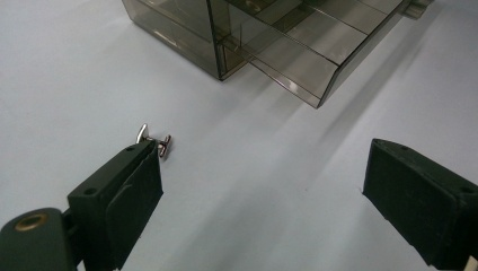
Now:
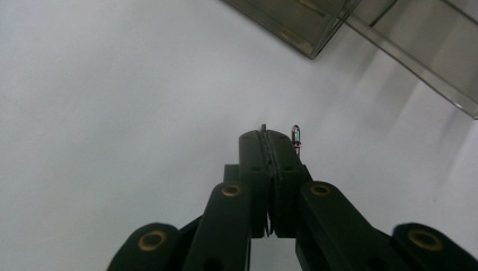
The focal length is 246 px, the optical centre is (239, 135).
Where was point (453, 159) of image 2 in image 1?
[329, 157]
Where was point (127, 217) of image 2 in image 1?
[48, 178]
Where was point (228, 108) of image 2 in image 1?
[150, 110]
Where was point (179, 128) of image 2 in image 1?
[110, 121]
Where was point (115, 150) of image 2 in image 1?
[60, 132]
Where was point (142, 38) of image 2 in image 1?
[107, 66]
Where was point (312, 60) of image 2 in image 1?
[222, 82]
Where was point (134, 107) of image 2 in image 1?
[84, 106]
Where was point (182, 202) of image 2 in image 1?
[92, 171]
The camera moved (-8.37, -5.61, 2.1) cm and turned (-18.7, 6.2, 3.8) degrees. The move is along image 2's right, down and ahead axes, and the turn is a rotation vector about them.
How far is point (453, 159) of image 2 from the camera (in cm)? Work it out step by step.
Same point in image 1: (329, 157)
Lens distortion: small
With the camera's turn undone = (329, 157) rotated by (18.7, -6.2, -3.8) degrees = (300, 71)
Disparity in x = 300 − 453 = -153 px
Pixels from centre = 300 − 239 = 61 px
Depth = (focal length × move right − pixels from centre × move ahead) / disparity = (246 × (-8.37) − 61 × 2.1) / (-153) = (-2059.02 − 128.1) / (-153) = -2187.12 / (-153) = 14.3 cm
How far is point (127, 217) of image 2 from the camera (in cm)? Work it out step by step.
Same point in image 1: (48, 178)
Lens distortion: small
With the camera's turn undone = (48, 178) rotated by (18.7, -6.2, -3.8) degrees = (5, 112)
Disparity in x = 5 − 127 = -122 px
Pixels from centre = 5 − 239 = -234 px
Depth = (focal length × move right − pixels from centre × move ahead) / disparity = (246 × (-8.37) − (-234) × 2.1) / (-122) = (-2059.02 − (-491.4)) / (-122) = -1567.62 / (-122) = 12.8 cm
